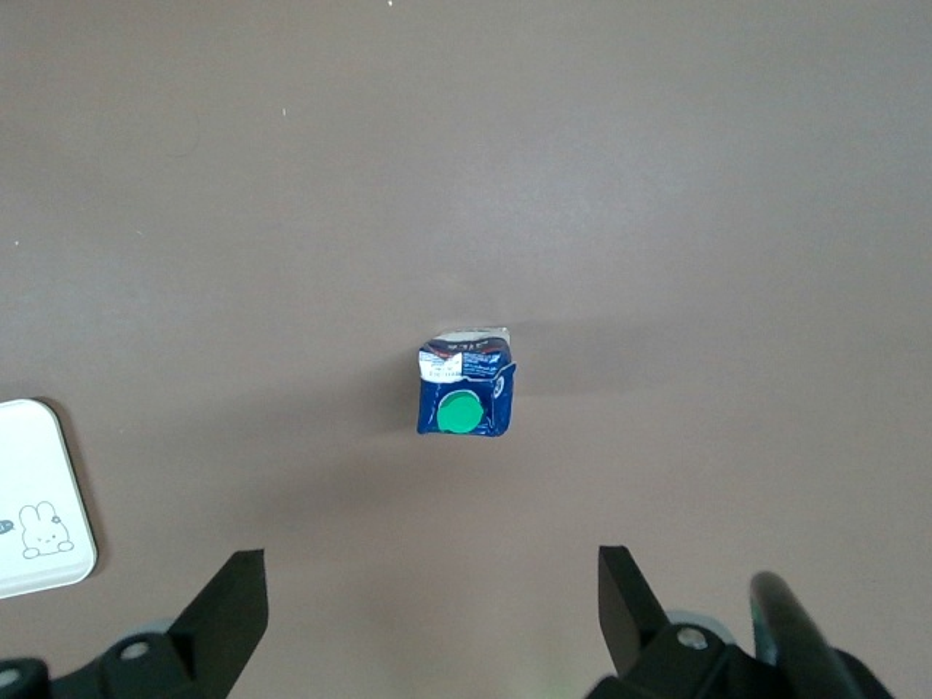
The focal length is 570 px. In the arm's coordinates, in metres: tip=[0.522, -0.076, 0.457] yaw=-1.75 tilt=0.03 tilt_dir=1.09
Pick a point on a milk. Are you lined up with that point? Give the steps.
Milk: pixel (462, 389)
Spot straight below the gripper: (462, 394)
Error right in the picture ≈ 0.000 m
Error up in the picture ≈ 0.004 m
Picture right, in the arm's axes = (cos(yaw), sin(yaw)) = (cos(-1.75), sin(-1.75)) = (-0.178, -0.984)
Picture up, in the arm's axes = (-sin(yaw), cos(yaw)) = (0.984, -0.178)
Move = error right · picture right + error up · picture up = 0.000 · (-0.178, -0.984) + 0.004 · (0.984, -0.178) = (0.004, -0.001) m
Target = tip + move = (0.522, -0.076) + (0.004, -0.001) = (0.526, -0.077) m
Distance to move = √(0.004² + (-0.001)²) = 0.004 m
Lined up (within 0.02 m)? 0.004 < 0.02, so yes
